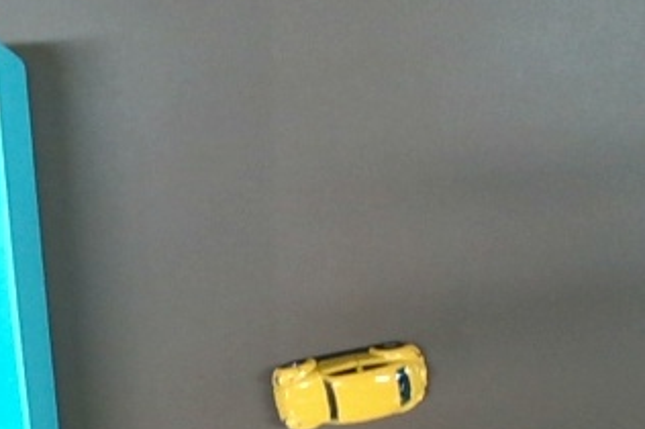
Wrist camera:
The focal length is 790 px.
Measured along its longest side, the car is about one hundred six millimetres.
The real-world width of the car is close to fifty-one millimetres.
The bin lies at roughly four hundred eighty-three millimetres from the camera.
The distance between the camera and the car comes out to five hundred thirty-one millimetres.
